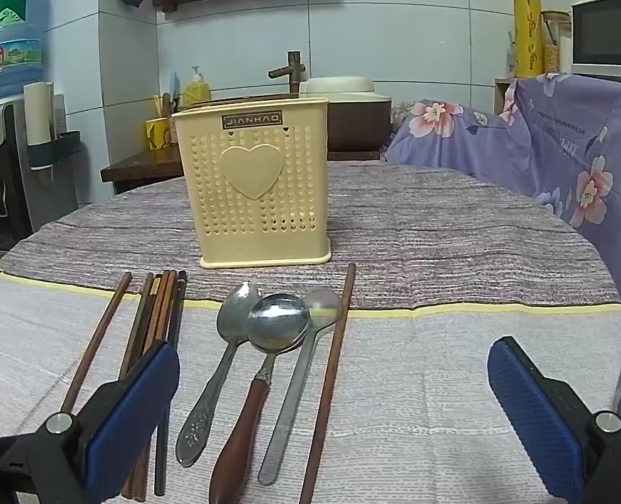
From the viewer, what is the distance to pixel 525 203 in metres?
0.488

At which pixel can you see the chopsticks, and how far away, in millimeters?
(156,328), 284 millimeters

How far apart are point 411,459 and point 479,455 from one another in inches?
1.38

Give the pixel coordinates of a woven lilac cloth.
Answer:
(395, 422)

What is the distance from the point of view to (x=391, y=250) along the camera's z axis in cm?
39.0

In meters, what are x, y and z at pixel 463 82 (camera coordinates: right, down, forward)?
(0.562, -0.624, 1.247)

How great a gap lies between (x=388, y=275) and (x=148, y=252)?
274mm

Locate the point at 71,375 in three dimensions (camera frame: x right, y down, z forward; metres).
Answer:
(-0.175, 0.092, 0.231)

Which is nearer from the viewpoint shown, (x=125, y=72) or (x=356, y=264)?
(x=356, y=264)

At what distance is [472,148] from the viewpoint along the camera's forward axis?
85.3cm

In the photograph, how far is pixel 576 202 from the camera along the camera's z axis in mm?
715

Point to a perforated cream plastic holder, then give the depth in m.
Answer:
(256, 184), 0.343 m

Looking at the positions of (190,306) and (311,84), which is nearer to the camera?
(190,306)

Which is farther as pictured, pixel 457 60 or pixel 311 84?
pixel 457 60

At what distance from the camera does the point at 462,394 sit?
202 millimetres

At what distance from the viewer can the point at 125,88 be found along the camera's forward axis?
1086mm

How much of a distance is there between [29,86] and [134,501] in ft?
3.406

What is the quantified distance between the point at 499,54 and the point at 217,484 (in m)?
1.531

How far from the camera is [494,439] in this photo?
0.168m

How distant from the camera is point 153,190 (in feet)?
2.233
